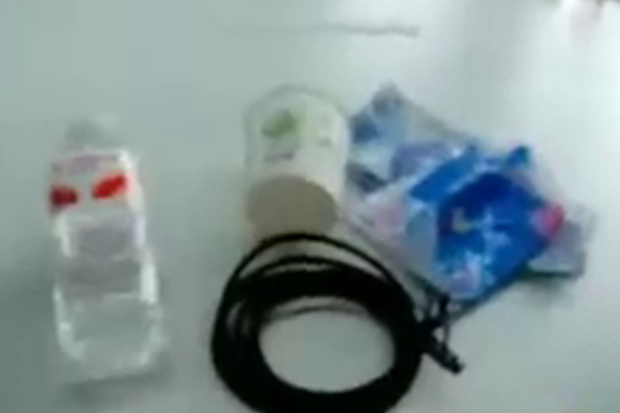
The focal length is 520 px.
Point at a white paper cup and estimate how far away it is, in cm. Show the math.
Pixel: (295, 129)
Edges: (246, 162), (344, 162)
Size in pixels = 344 - 246 = 98 px
Real size ~ 5.6 cm
Depth = focal length * real size / size in pixels = 520 * 5.6 / 98 = 29.7 cm
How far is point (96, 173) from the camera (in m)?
0.257
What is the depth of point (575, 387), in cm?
23.9
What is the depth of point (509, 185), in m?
0.326
